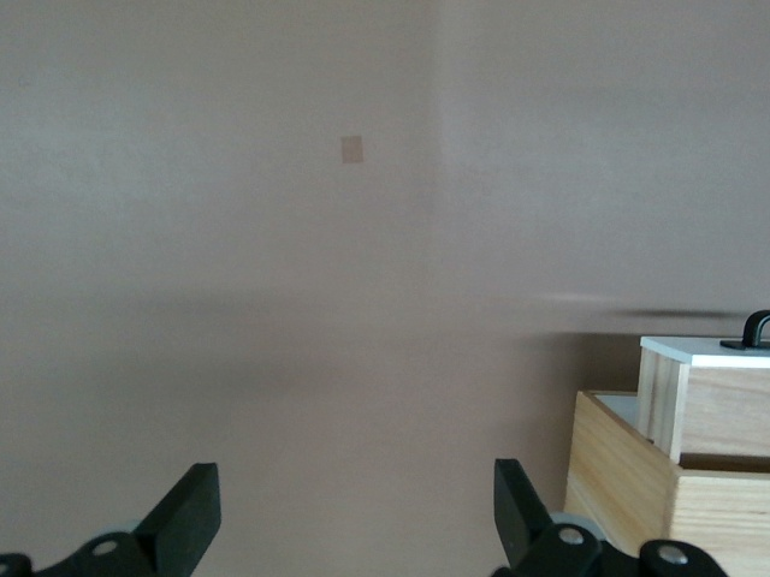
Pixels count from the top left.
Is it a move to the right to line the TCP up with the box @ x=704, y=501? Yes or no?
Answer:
Yes.
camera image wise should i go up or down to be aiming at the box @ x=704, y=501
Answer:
Down.
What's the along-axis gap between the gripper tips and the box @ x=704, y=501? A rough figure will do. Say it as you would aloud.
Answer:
One hundred ninety-seven millimetres.
